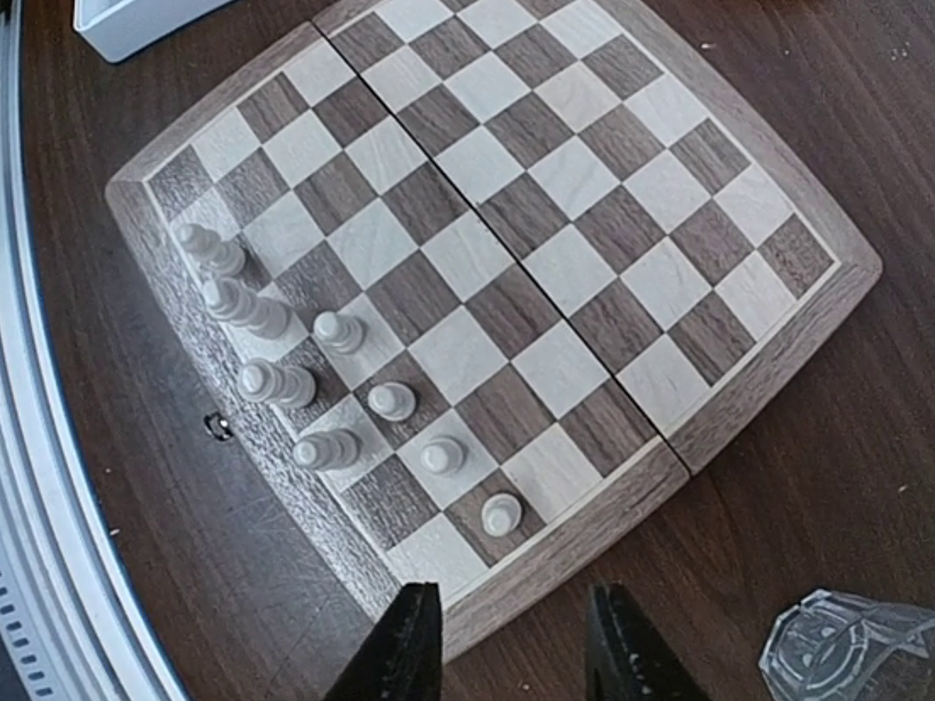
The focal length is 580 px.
How far sideways, vertically and forward or back is the board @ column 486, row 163 from the tool tip in cm?
=> 1.0 centimetres left, then 4.4 centimetres up, then 19.0 centimetres forward
Left/right offset of the white pawn @ column 221, row 258 with respect to the end effector in cm?
=> 12.3 centimetres left
On the wrist camera, does the arm need to shift up or down to be pointed dead at the white pawn @ column 221, row 258?
=> up
remaining fingertip advance to the white pawn @ column 221, row 258 in cm?
=> 15.2 centimetres
